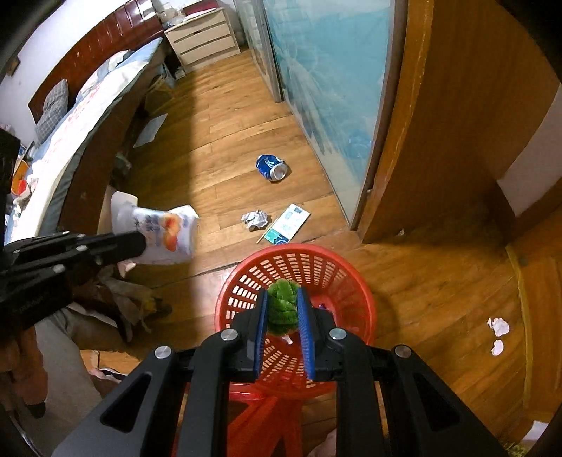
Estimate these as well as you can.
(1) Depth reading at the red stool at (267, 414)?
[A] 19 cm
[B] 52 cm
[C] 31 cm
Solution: C
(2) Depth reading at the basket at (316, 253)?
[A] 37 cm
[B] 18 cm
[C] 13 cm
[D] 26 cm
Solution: A
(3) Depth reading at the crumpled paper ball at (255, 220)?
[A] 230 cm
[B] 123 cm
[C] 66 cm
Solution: C
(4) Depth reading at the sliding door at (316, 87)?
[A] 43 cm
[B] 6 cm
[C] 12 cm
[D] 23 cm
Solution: A
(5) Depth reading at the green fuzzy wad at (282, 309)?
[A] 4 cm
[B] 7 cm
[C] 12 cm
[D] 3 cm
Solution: C
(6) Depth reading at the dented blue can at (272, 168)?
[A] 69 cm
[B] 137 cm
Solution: A
